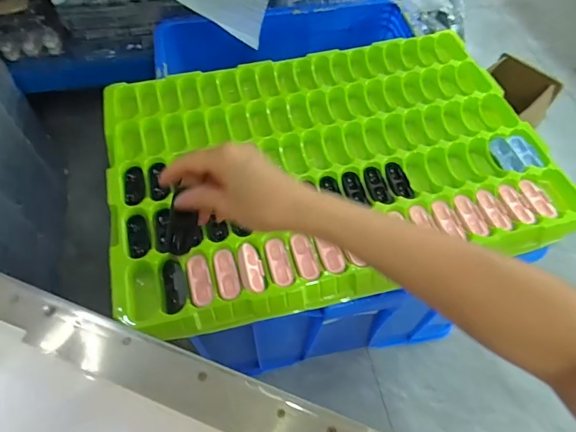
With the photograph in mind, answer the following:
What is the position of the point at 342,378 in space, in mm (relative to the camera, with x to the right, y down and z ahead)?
(103, 309, 773)

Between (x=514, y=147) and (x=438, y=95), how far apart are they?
14.2 cm

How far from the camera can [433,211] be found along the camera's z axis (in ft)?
1.720

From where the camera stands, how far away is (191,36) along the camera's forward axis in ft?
2.565

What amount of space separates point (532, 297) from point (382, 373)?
55.8 centimetres

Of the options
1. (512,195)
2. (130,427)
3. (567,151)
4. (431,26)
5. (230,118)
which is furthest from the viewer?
(567,151)

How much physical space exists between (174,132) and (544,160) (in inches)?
20.48

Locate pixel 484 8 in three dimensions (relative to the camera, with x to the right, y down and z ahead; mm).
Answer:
(719, -764, 1498)

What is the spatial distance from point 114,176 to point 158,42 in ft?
1.047

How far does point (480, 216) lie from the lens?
0.516 metres

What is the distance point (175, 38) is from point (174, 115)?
27.0 centimetres

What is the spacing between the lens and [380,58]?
688mm

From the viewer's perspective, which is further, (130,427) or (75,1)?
(75,1)

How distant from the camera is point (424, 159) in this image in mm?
563

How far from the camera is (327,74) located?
2.192ft

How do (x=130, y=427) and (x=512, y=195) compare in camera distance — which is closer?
(x=130, y=427)

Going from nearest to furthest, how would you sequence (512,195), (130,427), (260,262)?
(130,427), (260,262), (512,195)

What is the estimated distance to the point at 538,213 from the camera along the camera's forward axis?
1.695 feet

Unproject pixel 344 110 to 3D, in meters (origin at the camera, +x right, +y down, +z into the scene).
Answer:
(0.088, -0.165, 0.637)

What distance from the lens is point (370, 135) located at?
60.3cm

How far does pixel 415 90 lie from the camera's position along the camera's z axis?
25.52 inches

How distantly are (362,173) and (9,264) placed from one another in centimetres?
59.6

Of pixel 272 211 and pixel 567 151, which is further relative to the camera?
pixel 567 151
